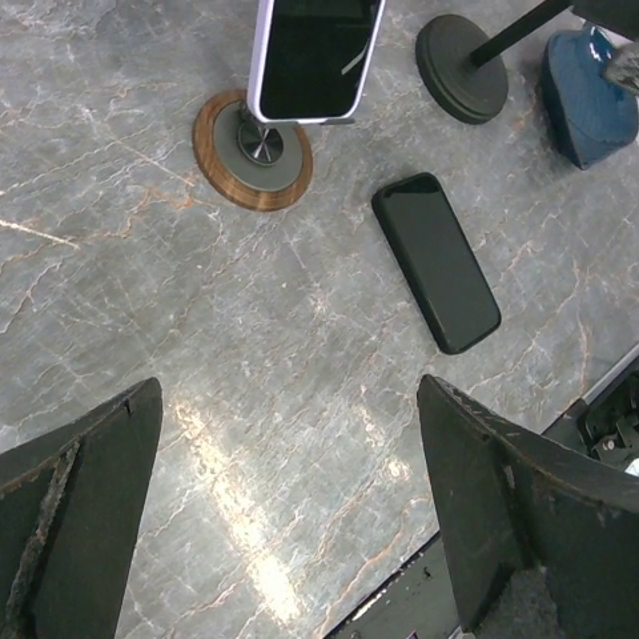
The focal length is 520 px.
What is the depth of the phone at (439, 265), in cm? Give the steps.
True span ≈ 14.9 cm
Edges: (400, 183), (476, 343)
Span in pixels = √((476 − 400)² + (343 − 183)²) = 177 px
Distance = focal length × true span / span in pixels = 520 × 14.9 / 177 = 43.8 cm
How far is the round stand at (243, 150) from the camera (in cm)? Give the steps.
True span ≈ 9.1 cm
Edges: (196, 119), (304, 190)
Span in pixels = √((304 − 196)² + (190 − 119)²) = 129 px
Distance = focal length × true span / span in pixels = 520 × 9.1 / 129 = 36.7 cm
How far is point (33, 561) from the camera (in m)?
0.076
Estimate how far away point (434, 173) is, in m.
0.473
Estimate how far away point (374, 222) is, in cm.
42.5
